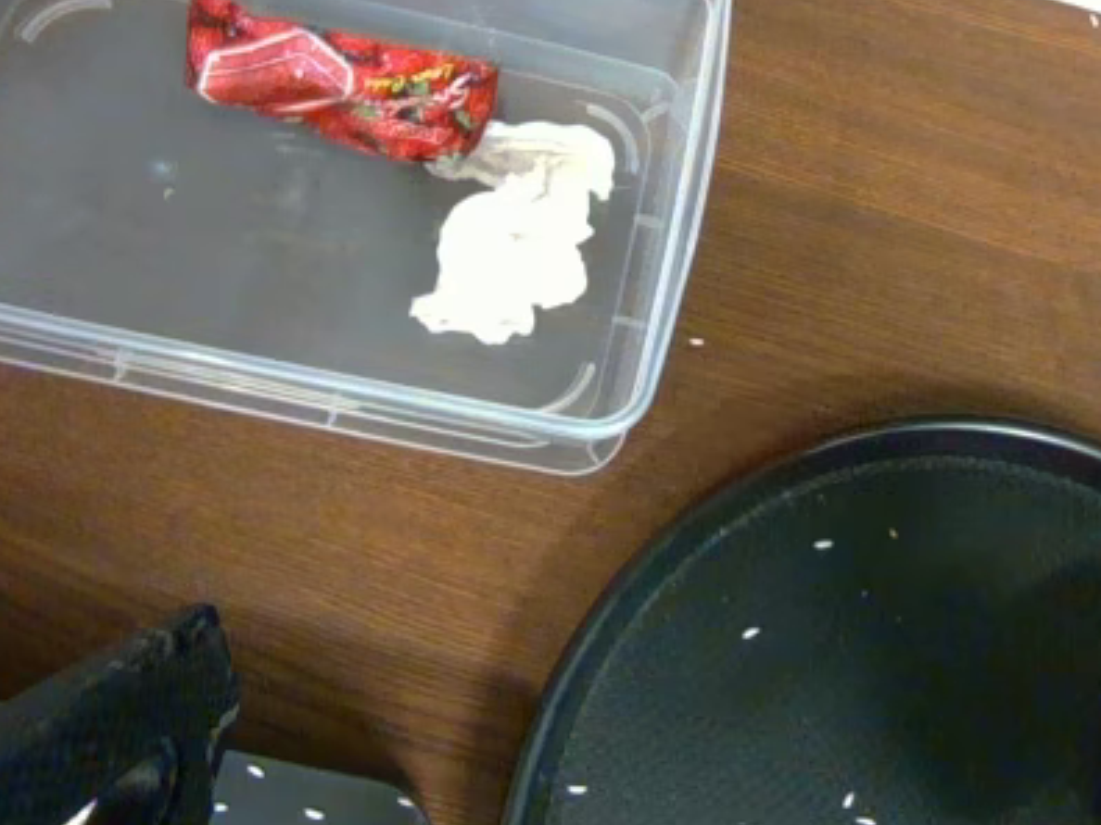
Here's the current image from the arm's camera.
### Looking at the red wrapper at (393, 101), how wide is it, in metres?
about 0.045 m

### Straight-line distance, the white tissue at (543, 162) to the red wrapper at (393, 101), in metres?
about 0.071 m

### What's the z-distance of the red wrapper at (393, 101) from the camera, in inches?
about 15.0 in

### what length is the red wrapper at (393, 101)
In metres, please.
about 0.132 m

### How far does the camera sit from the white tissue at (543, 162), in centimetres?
about 37.2 cm

